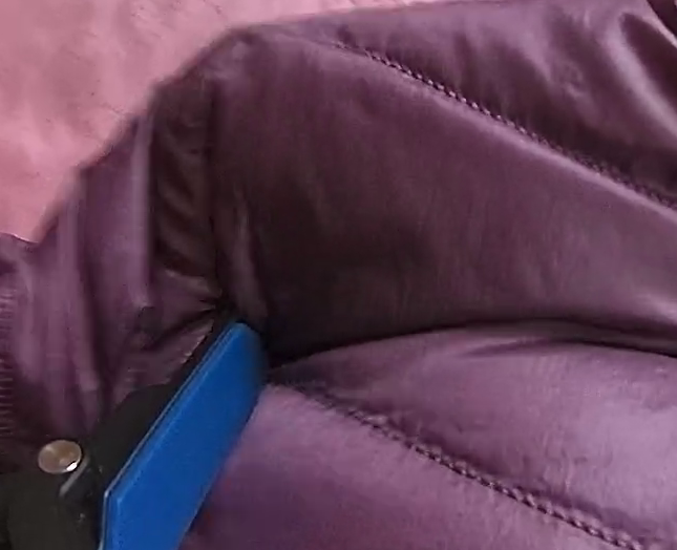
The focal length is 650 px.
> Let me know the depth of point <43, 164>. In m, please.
It's about 0.326 m away.
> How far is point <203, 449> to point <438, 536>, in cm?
3.7 cm
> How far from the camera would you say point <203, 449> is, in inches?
Somewhere near 3.8 in.
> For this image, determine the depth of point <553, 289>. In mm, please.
That's 93 mm.
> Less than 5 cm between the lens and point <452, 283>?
Nope.
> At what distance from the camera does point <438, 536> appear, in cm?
8.4 cm from the camera.
